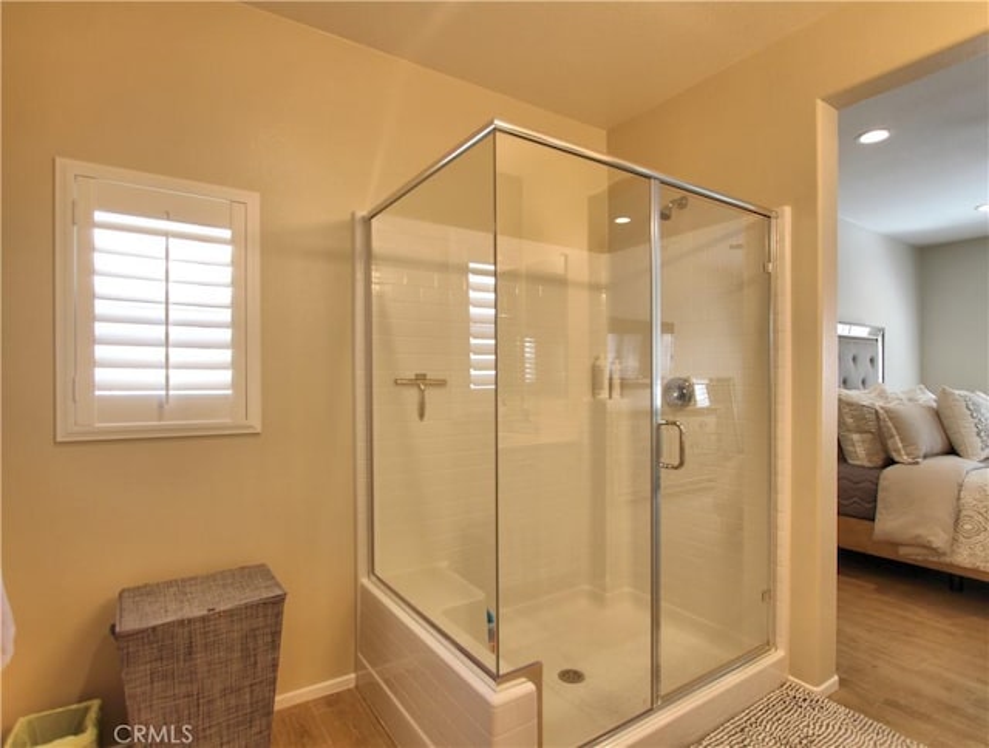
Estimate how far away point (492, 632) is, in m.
1.592
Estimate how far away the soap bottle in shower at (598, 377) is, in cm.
262.5
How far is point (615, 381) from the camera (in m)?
2.600
